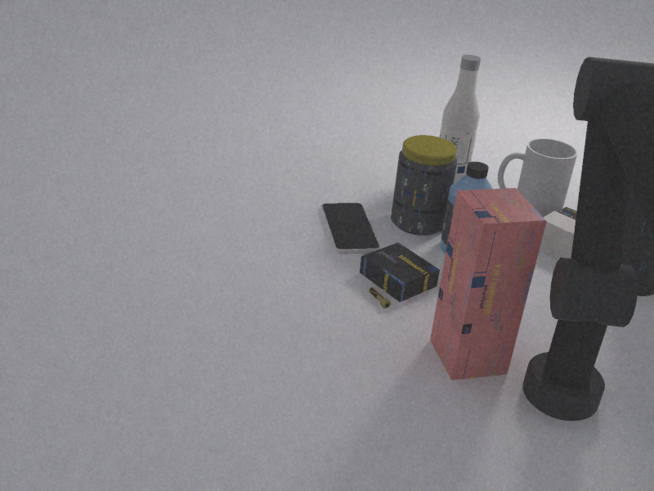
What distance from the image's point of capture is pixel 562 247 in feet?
3.673

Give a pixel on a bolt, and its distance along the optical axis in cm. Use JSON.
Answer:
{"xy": [380, 298], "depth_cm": 99.9}

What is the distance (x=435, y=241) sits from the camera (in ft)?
3.785

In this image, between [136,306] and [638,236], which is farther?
[638,236]

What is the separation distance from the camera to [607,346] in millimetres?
961

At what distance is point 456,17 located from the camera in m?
2.325

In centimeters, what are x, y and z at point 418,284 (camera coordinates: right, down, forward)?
(12.4, 5.3, 101.8)

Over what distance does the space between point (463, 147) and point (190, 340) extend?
1.914 feet

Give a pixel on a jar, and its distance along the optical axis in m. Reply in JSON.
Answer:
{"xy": [423, 184], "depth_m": 1.116}

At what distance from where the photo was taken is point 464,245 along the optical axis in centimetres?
82.3

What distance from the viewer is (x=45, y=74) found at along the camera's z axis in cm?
164.6

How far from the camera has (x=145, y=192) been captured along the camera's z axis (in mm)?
1221

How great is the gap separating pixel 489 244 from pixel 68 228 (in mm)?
639

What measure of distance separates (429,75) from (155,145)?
75.7 centimetres

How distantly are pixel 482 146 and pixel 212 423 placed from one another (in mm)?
891

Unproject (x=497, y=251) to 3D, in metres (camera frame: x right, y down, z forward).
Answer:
(0.180, 0.006, 0.796)

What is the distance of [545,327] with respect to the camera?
3.233ft

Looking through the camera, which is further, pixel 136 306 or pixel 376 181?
pixel 376 181

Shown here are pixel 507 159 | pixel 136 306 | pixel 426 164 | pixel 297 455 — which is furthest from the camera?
pixel 507 159
